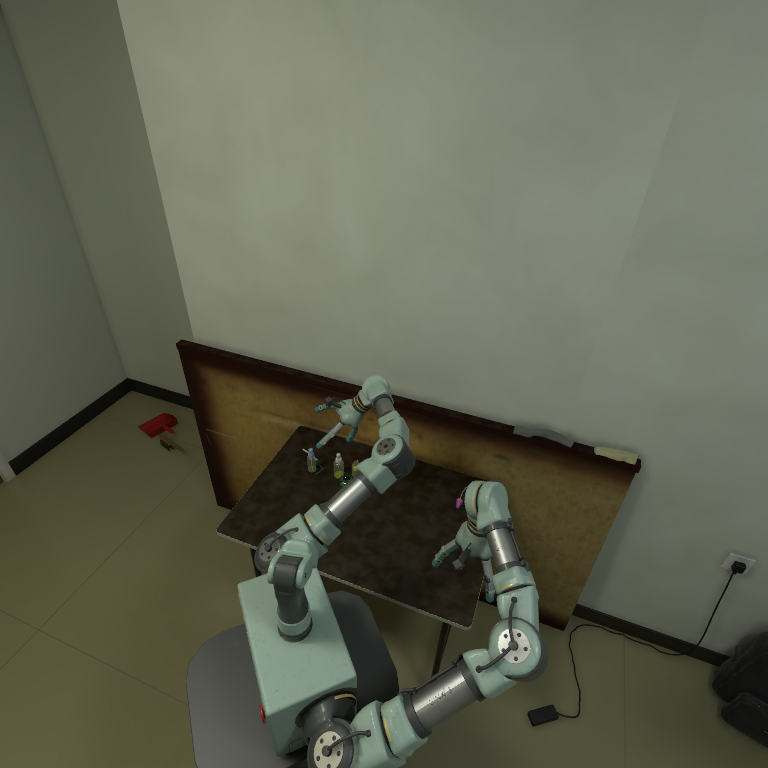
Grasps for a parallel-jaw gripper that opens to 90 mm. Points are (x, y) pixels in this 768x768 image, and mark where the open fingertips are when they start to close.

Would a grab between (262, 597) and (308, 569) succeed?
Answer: No

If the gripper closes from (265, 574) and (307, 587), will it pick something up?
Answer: Yes

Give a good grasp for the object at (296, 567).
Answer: [[262, 577], [312, 583]]

